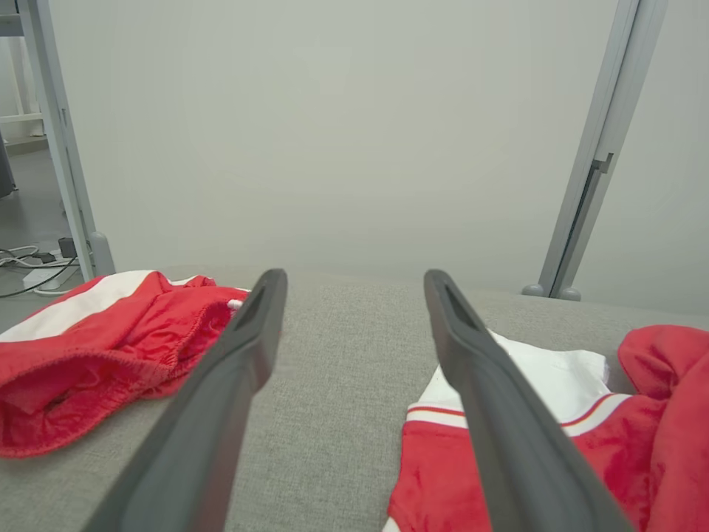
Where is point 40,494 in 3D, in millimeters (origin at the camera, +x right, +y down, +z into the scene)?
(-174, 127, 199)

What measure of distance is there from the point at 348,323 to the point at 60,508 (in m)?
0.23

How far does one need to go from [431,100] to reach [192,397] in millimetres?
628

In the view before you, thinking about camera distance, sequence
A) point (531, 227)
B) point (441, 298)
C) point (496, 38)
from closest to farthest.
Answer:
point (441, 298)
point (496, 38)
point (531, 227)

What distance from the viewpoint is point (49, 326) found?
269mm

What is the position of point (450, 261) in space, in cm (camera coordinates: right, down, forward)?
(19.2, -0.9, 71.2)

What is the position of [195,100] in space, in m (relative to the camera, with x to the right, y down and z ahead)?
(-0.292, -0.305, 0.663)

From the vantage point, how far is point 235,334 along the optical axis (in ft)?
0.27

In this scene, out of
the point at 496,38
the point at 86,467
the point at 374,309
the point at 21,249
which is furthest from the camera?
the point at 21,249

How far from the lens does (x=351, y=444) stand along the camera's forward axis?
23.1cm

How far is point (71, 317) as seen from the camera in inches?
11.20

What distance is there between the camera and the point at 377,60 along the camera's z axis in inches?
22.93

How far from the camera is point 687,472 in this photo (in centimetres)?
17.1

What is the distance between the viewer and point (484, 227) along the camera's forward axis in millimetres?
671

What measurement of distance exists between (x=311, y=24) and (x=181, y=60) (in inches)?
9.71

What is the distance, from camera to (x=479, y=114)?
590 mm

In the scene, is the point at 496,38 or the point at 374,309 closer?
the point at 374,309

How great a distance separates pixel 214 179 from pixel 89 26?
342 mm

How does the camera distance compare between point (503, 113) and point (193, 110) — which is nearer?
point (503, 113)

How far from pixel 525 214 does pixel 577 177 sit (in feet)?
0.34

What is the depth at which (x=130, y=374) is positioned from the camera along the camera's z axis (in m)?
0.23

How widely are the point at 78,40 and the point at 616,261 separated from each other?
108.3 centimetres

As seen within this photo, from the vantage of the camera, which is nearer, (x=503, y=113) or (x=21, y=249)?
(x=503, y=113)
